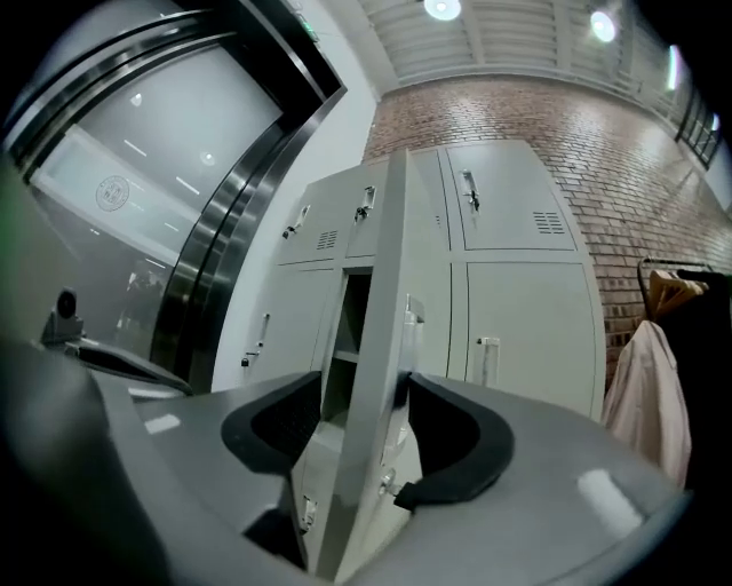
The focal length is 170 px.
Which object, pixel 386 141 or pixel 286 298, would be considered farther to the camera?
pixel 386 141

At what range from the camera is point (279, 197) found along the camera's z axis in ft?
2.039

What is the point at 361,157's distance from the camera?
1.341m

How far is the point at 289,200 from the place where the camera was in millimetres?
674

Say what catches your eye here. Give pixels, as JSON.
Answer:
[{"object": "handle", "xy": [414, 315]}]

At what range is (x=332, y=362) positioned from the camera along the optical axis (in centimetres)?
39.1

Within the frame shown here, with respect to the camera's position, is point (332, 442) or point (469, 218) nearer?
point (332, 442)

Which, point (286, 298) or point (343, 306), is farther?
point (286, 298)

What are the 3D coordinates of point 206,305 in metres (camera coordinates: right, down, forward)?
(-0.456, 0.042, 0.391)

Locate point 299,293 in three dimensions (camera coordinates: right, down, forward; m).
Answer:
(-0.192, 0.009, 0.480)

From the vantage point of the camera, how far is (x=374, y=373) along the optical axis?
87 mm

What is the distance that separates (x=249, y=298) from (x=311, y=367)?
35.0 cm

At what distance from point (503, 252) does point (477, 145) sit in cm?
41.8

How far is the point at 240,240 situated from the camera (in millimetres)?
486

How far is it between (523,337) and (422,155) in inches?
23.56

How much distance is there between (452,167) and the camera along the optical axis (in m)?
0.414

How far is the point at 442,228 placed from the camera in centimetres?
36.5

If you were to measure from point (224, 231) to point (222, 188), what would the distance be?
24.9 centimetres
